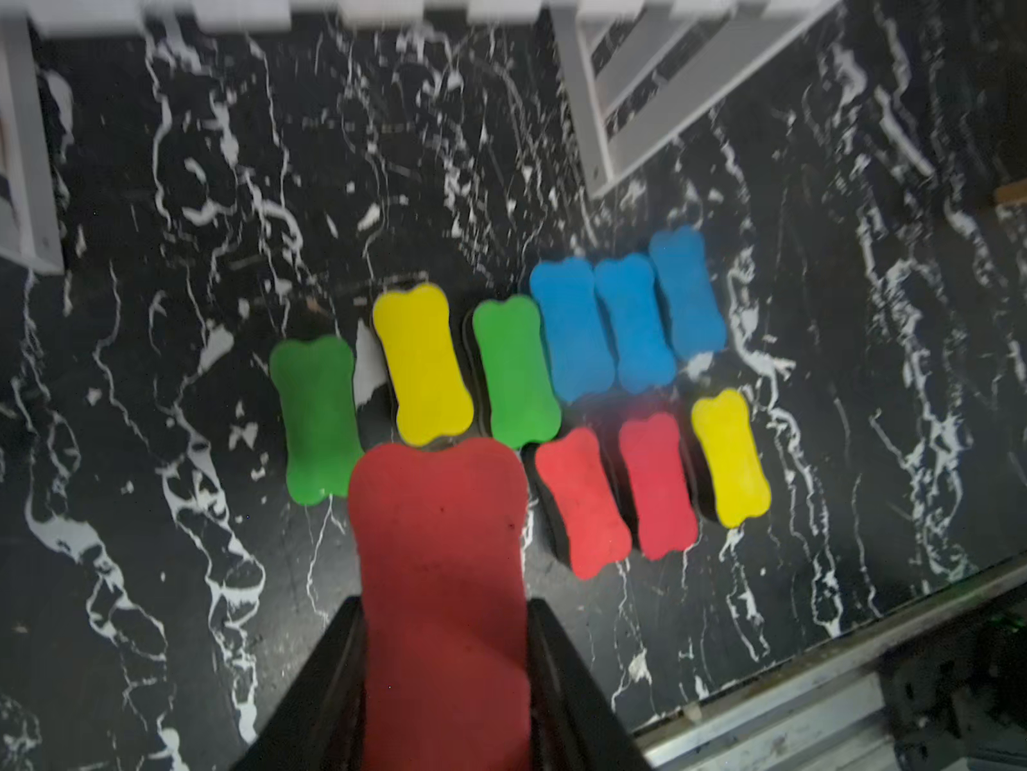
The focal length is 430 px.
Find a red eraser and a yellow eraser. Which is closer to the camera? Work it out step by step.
Red eraser: at (649, 437), depth ≈ 23.5 cm
Yellow eraser: at (409, 314), depth ≈ 21.2 cm
Depths: 21.2 < 23.5
Closer to the camera: yellow eraser
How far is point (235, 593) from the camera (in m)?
0.205
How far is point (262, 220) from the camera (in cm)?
21.7
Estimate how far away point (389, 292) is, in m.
0.229
